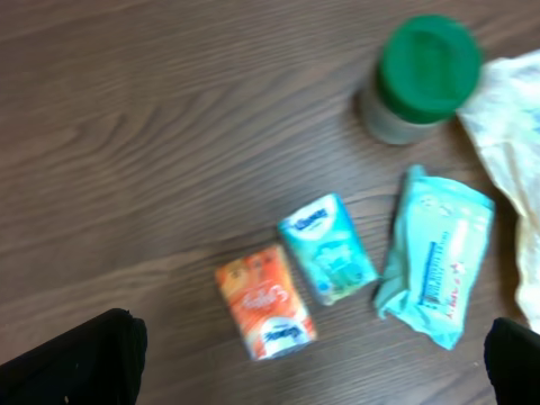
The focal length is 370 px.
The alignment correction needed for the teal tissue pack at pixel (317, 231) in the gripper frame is 3 millimeters to the right and 64 millimeters down.
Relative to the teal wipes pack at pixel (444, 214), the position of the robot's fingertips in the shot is lower.
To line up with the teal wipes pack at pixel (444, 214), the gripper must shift right.
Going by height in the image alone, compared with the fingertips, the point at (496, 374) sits lower.
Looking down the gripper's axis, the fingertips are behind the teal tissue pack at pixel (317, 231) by 161 millimeters.
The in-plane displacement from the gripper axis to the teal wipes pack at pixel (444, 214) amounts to 102 millimeters to the right and 60 millimeters down.
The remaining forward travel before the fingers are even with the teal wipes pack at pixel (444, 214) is 181 millimeters.
